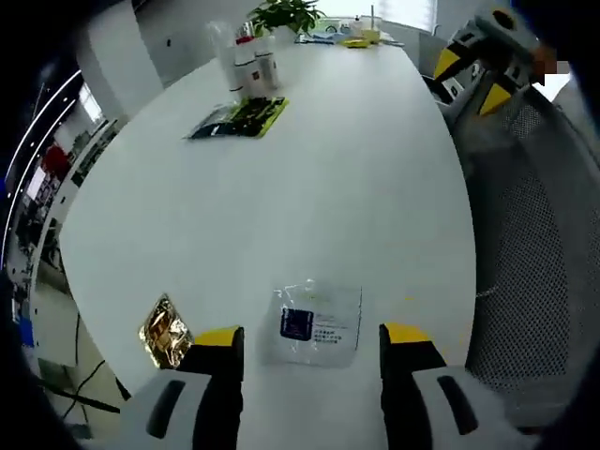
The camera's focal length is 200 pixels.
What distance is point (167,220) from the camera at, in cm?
Estimated at 18.8 cm.
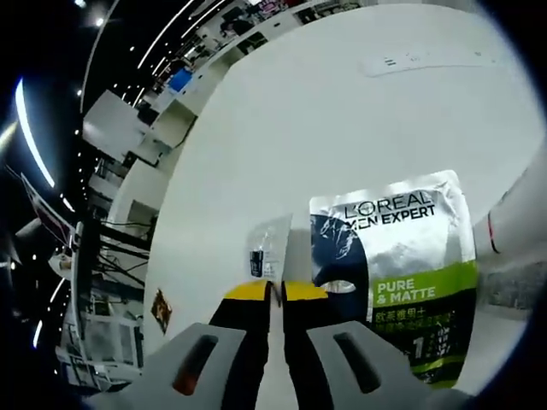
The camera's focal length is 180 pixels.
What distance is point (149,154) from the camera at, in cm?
Estimated at 332.2 cm.
